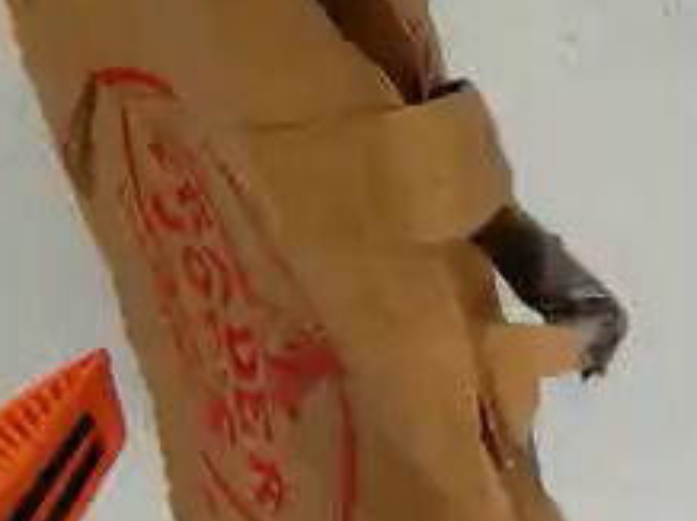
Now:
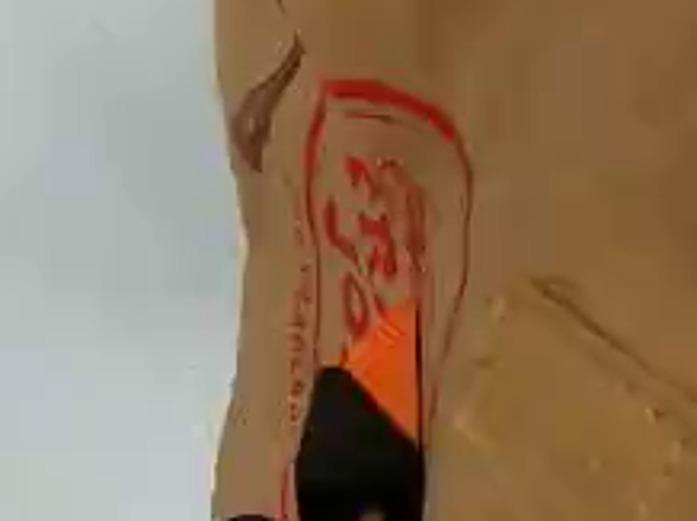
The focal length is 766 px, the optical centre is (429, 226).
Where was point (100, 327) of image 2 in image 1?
hidden
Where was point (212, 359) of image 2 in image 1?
hidden
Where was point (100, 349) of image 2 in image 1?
hidden
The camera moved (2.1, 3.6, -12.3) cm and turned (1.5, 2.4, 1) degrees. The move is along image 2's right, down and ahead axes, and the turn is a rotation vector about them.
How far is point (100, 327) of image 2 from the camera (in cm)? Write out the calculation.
Same point in image 1: hidden, so can't triangulate
Depth by eye ~ 55.3 cm
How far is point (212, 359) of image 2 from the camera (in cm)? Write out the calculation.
Same point in image 1: hidden, so can't triangulate
Depth by eye ~ 57.2 cm
